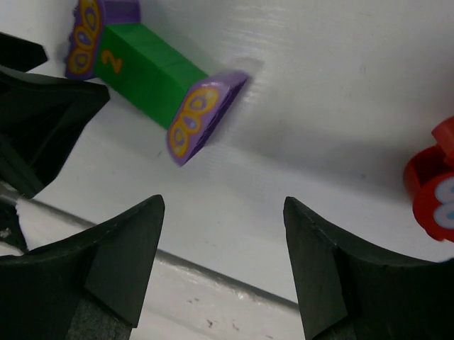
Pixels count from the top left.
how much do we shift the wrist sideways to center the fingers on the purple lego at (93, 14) 0.07 m left.
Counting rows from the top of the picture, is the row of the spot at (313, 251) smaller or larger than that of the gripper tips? Larger.
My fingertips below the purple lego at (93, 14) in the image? Yes.
